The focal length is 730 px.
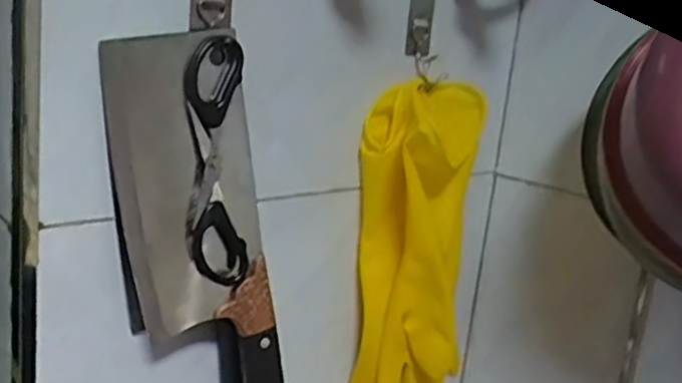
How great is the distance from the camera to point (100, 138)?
41.7cm

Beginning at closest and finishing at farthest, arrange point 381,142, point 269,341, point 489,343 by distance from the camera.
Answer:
1. point 269,341
2. point 381,142
3. point 489,343

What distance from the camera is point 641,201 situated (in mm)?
478

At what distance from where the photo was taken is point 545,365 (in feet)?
2.265

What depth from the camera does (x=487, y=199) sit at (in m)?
0.713

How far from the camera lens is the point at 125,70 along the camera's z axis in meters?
0.414

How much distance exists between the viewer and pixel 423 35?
0.579 metres

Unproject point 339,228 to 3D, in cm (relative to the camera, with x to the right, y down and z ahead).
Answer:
(-0.1, 2.9, 57.4)

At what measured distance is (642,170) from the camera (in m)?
0.458

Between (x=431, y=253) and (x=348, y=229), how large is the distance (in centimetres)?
6.8

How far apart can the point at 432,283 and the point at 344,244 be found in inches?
2.99

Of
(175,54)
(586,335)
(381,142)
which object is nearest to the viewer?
(175,54)

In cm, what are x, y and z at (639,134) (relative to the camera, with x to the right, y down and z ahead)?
(18.2, -3.5, 44.4)

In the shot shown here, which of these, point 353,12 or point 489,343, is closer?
point 353,12

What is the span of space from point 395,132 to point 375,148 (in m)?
0.021

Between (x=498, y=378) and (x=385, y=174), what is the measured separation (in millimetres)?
295

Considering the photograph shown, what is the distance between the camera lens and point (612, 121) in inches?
19.78

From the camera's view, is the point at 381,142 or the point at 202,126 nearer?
the point at 202,126

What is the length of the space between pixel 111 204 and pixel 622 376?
47.1 centimetres

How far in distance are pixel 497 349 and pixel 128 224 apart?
424 mm

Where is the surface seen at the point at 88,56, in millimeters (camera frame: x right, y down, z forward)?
(-140, -75, 403)

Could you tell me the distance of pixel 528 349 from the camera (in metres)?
0.699

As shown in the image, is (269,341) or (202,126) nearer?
(202,126)
